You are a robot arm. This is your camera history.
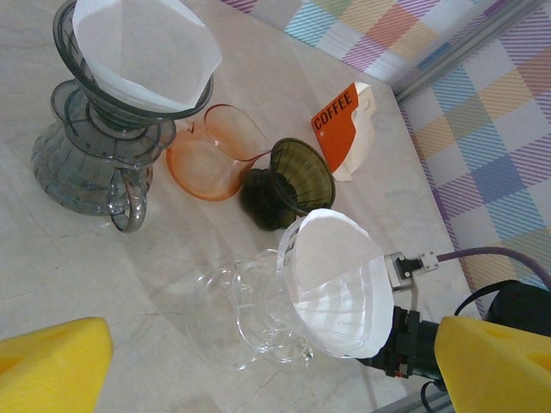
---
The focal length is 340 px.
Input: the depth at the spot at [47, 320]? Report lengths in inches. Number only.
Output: 11.0
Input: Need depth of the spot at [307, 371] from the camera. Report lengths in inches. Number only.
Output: 16.0
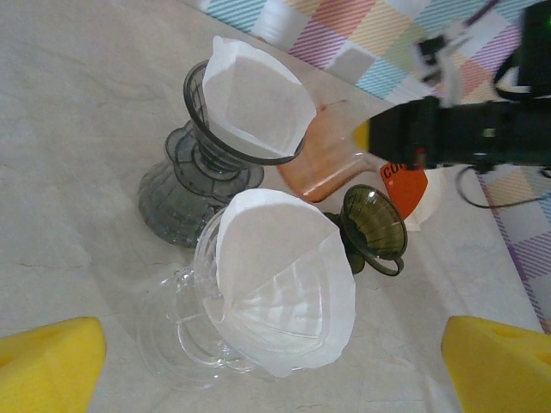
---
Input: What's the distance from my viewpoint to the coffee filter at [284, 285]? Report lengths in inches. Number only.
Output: 9.6
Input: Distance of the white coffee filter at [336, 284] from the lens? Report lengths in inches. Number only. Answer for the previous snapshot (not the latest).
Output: 10.3
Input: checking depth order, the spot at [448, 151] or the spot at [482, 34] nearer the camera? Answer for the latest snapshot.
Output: spot at [448, 151]
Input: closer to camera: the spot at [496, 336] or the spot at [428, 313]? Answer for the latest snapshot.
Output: spot at [496, 336]
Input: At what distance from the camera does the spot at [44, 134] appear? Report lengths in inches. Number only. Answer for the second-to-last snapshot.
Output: 11.8
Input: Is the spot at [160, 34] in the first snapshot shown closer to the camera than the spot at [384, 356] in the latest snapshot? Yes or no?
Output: yes
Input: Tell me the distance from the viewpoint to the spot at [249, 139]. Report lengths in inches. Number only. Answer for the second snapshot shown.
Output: 9.1
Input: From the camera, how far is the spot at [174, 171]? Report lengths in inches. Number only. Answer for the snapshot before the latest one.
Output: 15.6
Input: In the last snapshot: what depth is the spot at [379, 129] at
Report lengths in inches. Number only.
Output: 13.6
